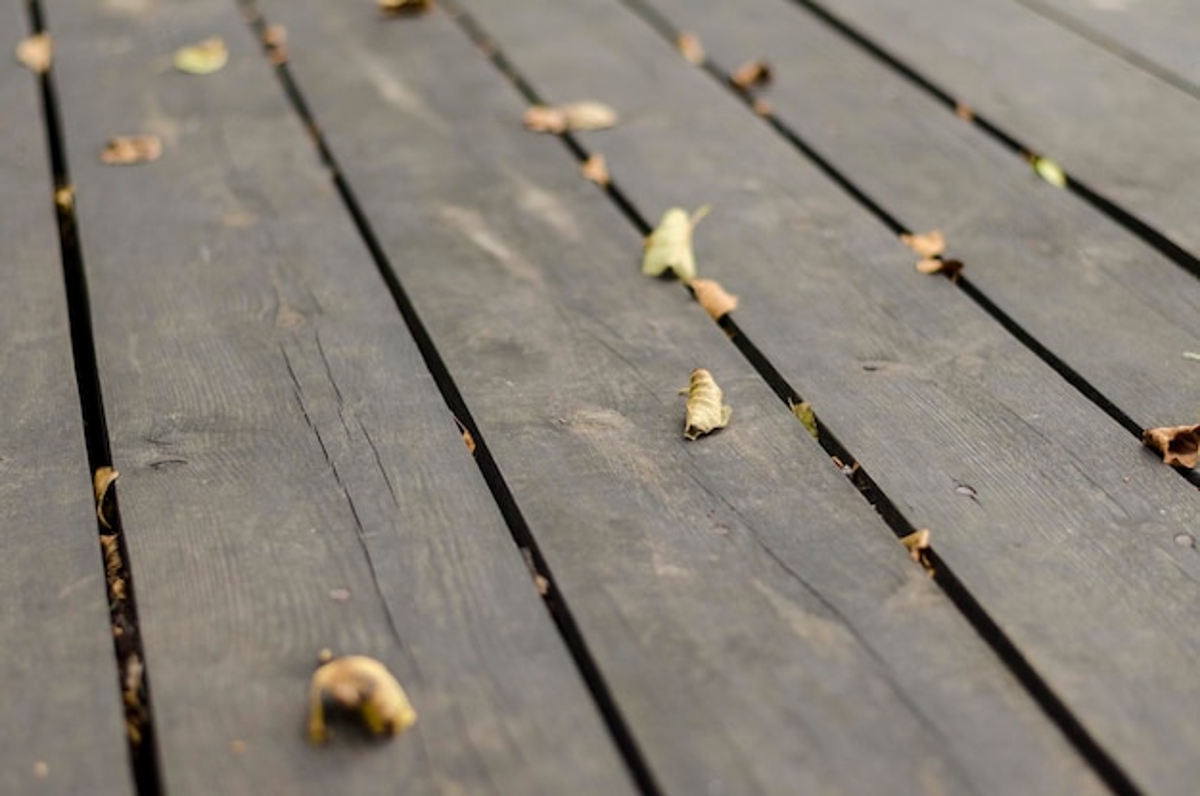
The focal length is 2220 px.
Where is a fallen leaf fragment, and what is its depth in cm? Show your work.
Position in the image: (359, 697)
Opposite edges: (309, 689), (411, 704)
Apparent size = sqrt((411 - 309)^2 + (704 - 689)^2) = 103 px
Real size ≈ 3.2 cm
Depth = focal length * real size / apparent size = 2220 * 3.2 / 103 = 69.0 cm
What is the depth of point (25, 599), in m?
0.749
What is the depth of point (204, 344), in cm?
91.4
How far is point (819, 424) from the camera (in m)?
0.852
